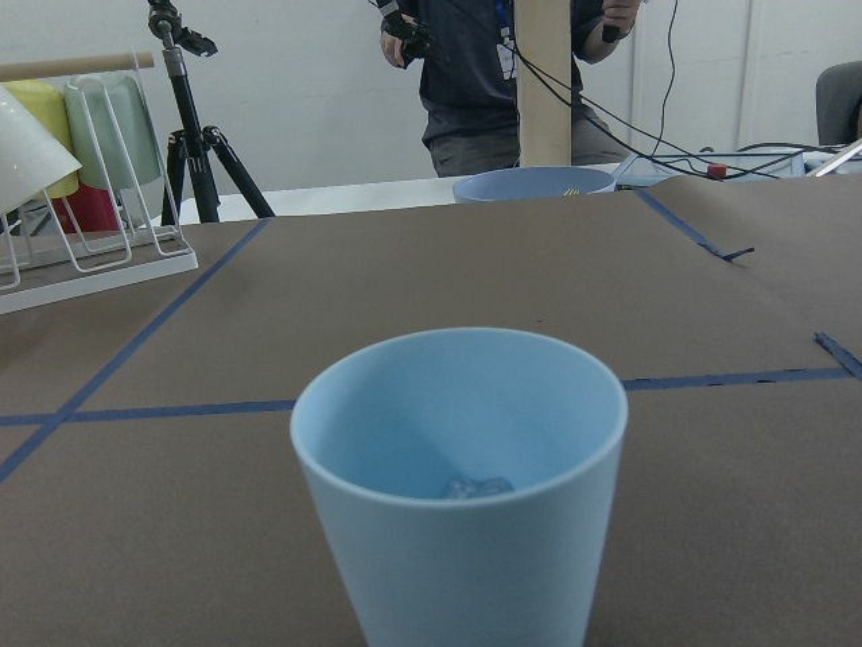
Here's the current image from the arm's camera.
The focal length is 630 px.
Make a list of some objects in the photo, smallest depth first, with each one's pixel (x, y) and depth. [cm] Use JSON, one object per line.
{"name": "light blue cup", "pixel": [461, 481], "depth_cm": 18.9}
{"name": "yellow cup", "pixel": [43, 100], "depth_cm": 49.7}
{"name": "white dish rack", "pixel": [35, 271], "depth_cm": 55.5}
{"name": "black tripod", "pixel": [190, 146], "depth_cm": 79.3}
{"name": "light blue cup", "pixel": [547, 181], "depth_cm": 84.1}
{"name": "gray chair", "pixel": [839, 86], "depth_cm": 163.5}

